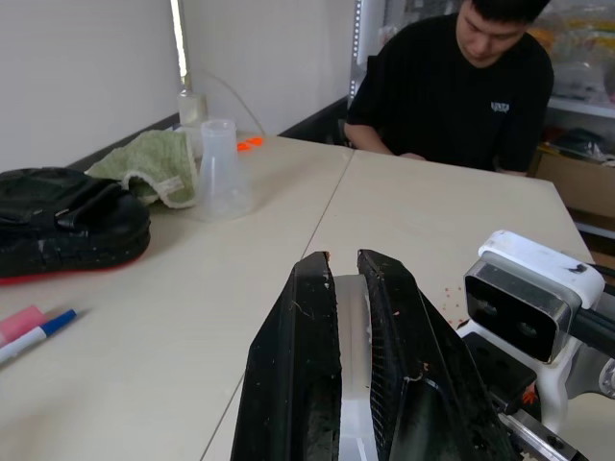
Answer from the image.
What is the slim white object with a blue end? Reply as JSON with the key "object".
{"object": "marker"}
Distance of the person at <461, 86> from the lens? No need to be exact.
95 cm
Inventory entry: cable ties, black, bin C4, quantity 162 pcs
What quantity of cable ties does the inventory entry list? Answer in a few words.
162 pcs
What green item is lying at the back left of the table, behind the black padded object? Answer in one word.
Towel
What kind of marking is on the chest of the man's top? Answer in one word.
Lettering
